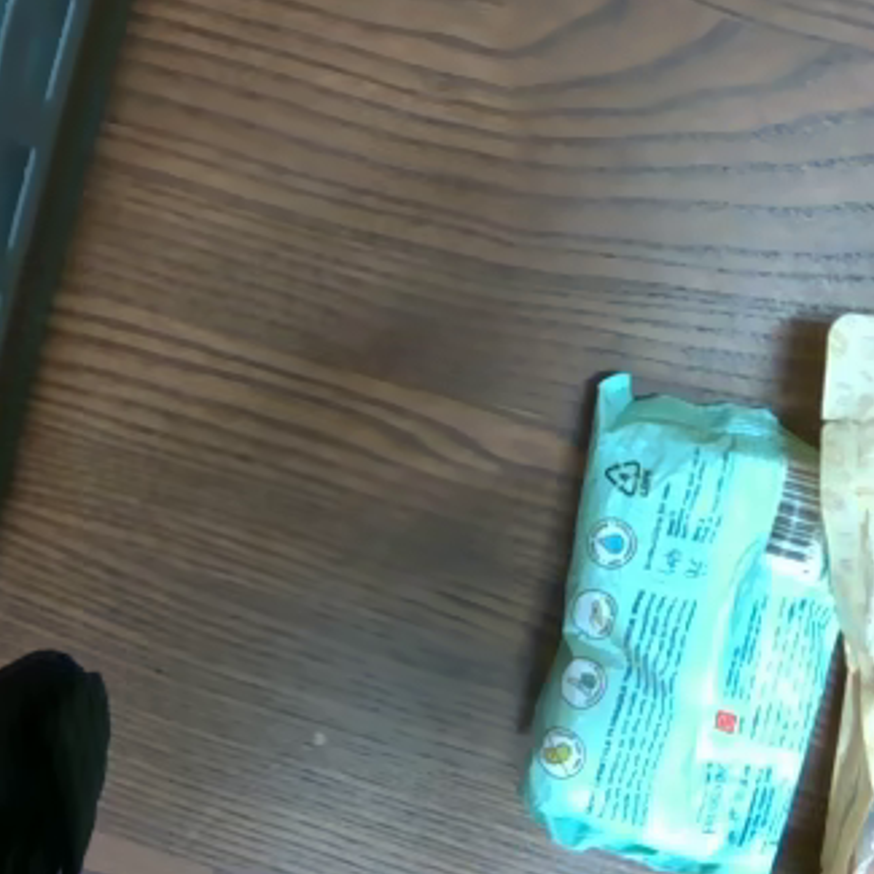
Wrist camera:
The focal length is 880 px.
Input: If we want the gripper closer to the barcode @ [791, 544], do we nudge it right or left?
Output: Right
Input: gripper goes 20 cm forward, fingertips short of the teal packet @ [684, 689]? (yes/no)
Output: No
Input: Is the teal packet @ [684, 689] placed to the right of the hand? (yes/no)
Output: Yes
